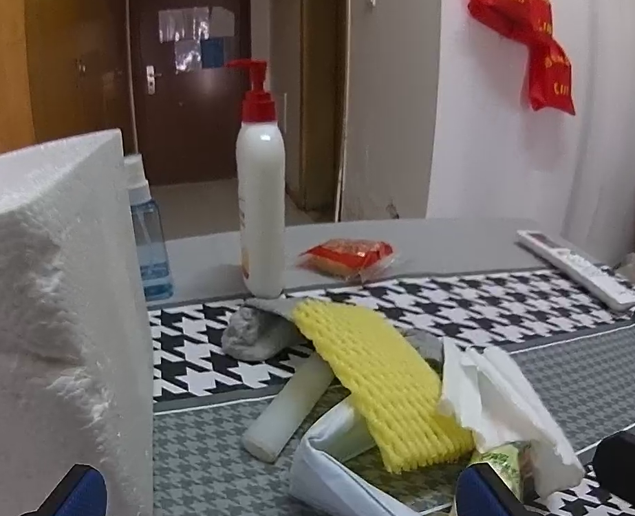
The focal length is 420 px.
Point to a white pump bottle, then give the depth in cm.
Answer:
(261, 181), 32.2 cm

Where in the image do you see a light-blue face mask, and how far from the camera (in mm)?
(373, 505), 140 mm

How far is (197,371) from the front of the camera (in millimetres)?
273

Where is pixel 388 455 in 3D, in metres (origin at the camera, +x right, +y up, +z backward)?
(0.032, -0.082, -0.165)

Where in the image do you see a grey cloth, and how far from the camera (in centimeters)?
[256,333], 29.2 centimeters

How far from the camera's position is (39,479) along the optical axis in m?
0.112

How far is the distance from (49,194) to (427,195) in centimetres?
143.9

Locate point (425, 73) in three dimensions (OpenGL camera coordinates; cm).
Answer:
(37.8, 65.5, -134.9)

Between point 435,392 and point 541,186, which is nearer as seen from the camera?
point 435,392

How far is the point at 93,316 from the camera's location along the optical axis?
130 millimetres

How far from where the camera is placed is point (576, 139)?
151.6cm

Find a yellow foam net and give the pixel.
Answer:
(387,388)

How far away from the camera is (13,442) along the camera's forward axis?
0.104 metres

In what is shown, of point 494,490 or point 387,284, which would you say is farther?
point 387,284

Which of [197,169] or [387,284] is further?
[197,169]

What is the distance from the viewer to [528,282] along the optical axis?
1.399 ft

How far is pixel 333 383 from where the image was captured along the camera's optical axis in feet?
0.880

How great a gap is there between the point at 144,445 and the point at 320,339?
106mm

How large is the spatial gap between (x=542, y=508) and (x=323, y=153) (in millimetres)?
2817

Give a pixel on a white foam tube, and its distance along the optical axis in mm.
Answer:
[291,409], 231 mm

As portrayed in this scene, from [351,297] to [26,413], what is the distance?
11.60 inches

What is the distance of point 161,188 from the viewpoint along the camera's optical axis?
3.614 m
